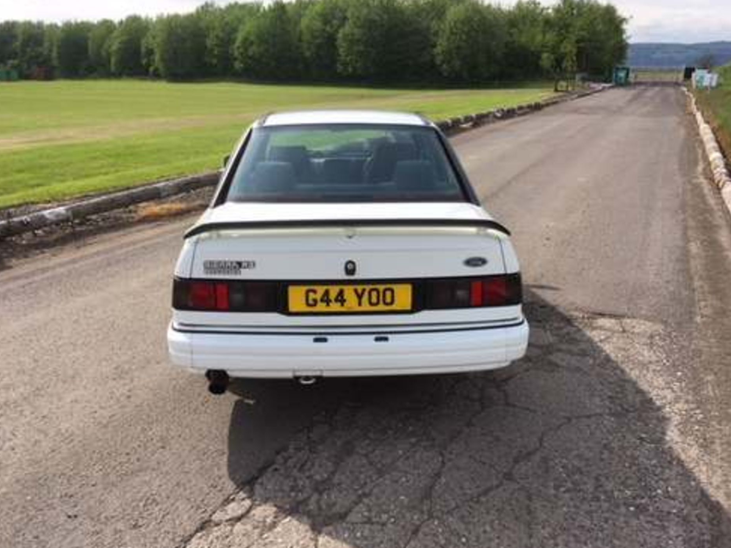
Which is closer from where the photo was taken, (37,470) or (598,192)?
(37,470)

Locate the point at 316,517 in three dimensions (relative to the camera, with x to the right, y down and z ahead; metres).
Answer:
(-0.20, 1.01, 3.05)

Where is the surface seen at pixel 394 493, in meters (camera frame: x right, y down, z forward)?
(0.13, 0.96, 3.21)

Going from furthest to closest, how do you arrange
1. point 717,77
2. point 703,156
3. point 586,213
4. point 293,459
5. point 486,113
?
point 717,77 > point 486,113 > point 703,156 > point 586,213 > point 293,459

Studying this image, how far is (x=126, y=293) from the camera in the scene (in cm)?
625

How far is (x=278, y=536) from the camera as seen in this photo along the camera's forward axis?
2.92m

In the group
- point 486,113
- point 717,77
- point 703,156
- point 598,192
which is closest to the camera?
point 598,192

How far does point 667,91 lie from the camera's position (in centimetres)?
6684

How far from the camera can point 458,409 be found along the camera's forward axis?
13.3 ft

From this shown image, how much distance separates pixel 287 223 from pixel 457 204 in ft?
3.70

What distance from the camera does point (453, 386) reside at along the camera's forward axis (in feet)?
14.4

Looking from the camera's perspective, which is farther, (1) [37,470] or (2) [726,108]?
(2) [726,108]

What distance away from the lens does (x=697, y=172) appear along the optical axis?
48.0 feet

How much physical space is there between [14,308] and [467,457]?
160 inches

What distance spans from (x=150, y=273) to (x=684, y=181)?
33.5ft

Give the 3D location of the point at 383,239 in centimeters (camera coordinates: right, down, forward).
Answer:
(8, -16, 344)

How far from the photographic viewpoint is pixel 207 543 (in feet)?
9.41

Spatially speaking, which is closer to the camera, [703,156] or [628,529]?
[628,529]

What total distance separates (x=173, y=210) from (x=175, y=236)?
5.29ft

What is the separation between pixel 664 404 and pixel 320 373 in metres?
2.02

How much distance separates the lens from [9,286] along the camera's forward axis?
654 cm

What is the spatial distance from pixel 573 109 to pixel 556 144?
1997cm

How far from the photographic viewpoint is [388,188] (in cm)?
427
